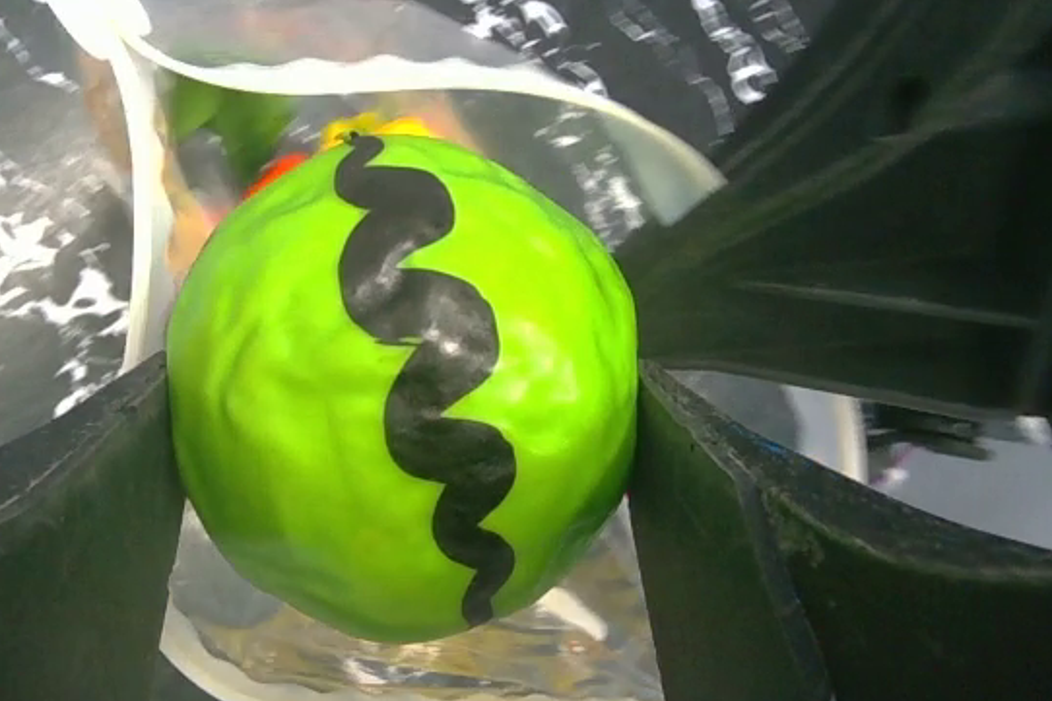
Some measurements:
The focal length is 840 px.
Question: Determine whether the bright green round toy fruit is narrower than 1.8 inches. (yes/no)
Answer: No

Question: Estimate depth: the bright green round toy fruit. Answer in inches.
Answer: 4.3 inches

